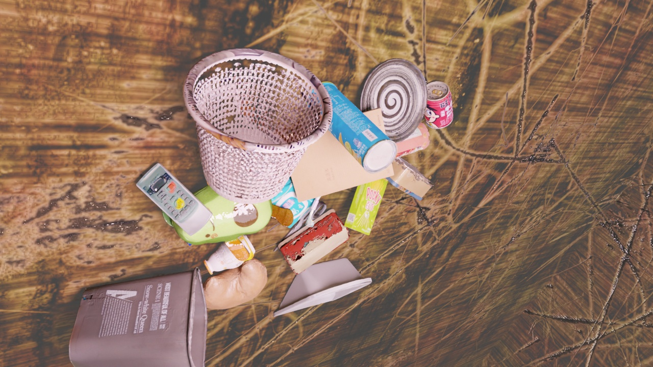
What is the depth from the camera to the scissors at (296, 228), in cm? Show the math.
Edge pixels: (273, 250), (326, 203)
True span across the line of sight ≈ 17.0 cm
Span in the image = √((326 - 273)² + (250 - 203)²) = 71 px
Focal length ≈ 470 px
Depth = focal length × true span / span in the image = 470 × 17.0 / 71 = 112.5 cm
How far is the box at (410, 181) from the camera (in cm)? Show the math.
Edge pixels: (392, 162), (429, 189)
True span across the line of sight ≈ 11.4 cm
Span in the image = √((429 - 392)² + (189 - 162)²) = 46 px
Depth = focal length × true span / span in the image = 470 × 11.4 / 46 = 116.5 cm
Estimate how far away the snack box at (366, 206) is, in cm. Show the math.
Edge pixels: (383, 178), (364, 234)
True span across the line of sight ≈ 14.4 cm
Span in the image = √((383 - 364)² + (234 - 178)²) = 59 px
Depth = focal length × true span / span in the image = 470 × 14.4 / 59 = 114.7 cm
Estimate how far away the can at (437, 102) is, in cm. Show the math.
Edge pixels: (437, 80), (437, 129)
True span across the line of sight ≈ 11.1 cm
Span in the image = 129 - 80 = 49 px
Depth = focal length × true span / span in the image = 470 × 11.1 / 49 = 106.5 cm
